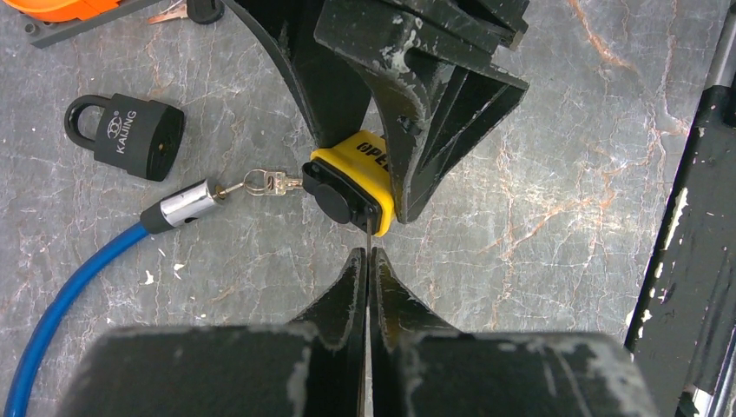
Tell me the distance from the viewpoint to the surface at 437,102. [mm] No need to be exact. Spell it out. one hundred six millimetres
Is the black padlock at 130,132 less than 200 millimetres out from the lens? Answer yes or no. no
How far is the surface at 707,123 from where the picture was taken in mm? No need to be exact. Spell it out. two hundred sixty-six millimetres
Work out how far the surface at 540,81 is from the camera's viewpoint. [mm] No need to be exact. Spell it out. two hundred seventy-five millimetres
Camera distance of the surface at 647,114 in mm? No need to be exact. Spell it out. two hundred sixty-nine millimetres
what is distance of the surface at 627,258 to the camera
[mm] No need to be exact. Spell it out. two hundred sixty-six millimetres
